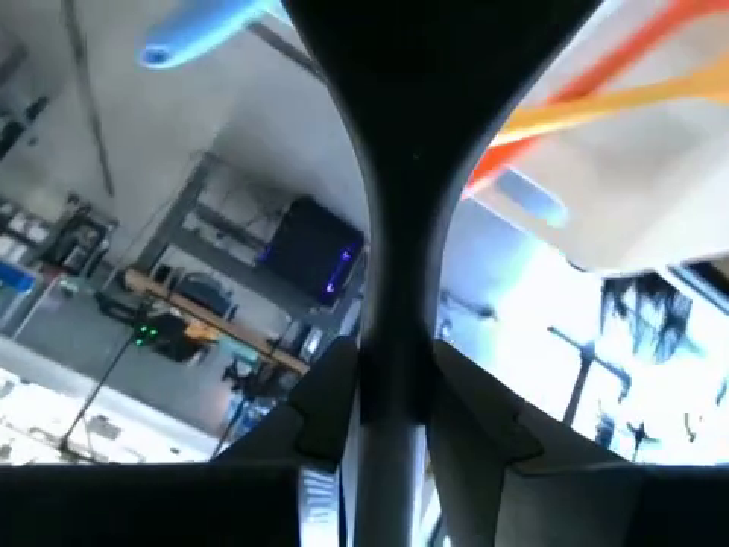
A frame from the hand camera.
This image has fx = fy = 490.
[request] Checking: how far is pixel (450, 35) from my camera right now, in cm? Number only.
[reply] 8.1
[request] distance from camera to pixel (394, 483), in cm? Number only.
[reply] 8.8
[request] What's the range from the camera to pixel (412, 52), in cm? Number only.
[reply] 8.2
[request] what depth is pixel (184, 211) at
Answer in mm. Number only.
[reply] 2868
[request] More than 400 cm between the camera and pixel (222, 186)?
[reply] No.
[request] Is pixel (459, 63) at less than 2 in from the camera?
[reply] No.
